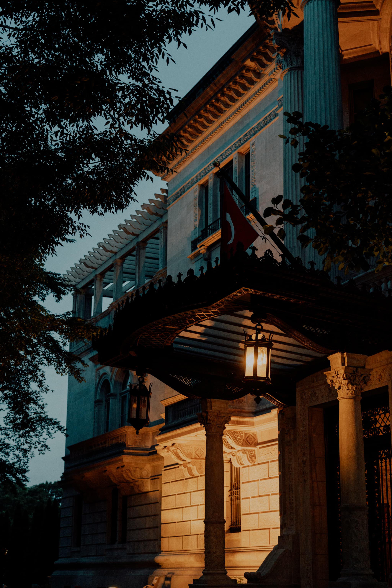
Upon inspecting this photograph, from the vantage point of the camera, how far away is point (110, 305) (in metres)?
35.3

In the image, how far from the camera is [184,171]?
29281mm

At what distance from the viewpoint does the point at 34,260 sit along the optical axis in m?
19.7

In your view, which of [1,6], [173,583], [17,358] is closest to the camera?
[1,6]

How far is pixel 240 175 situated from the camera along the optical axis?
24.3 m

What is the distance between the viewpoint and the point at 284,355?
13.2m

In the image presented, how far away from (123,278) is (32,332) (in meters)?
18.3

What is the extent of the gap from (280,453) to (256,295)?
21.5 feet

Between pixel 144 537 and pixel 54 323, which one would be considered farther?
pixel 144 537

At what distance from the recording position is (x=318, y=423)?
1434 cm

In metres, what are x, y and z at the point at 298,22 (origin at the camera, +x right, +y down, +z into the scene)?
(2.81, -7.46, 19.28)

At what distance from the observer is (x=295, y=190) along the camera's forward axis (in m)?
16.8

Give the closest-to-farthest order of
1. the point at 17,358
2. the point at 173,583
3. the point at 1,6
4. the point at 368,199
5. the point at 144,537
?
the point at 368,199, the point at 1,6, the point at 17,358, the point at 173,583, the point at 144,537

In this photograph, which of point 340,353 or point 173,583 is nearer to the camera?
point 340,353

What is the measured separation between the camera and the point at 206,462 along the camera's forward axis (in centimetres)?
1341

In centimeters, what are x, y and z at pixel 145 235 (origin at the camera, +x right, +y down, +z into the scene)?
(-242, -282, 3369)

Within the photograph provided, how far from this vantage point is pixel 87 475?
3198cm

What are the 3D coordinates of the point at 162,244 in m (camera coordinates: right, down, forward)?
(-1.53, -2.21, 31.61)

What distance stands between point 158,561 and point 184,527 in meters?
2.07

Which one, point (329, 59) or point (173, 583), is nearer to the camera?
point (329, 59)

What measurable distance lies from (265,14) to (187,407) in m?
13.9

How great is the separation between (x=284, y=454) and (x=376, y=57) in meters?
11.3

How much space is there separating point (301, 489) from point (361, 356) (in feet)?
12.5
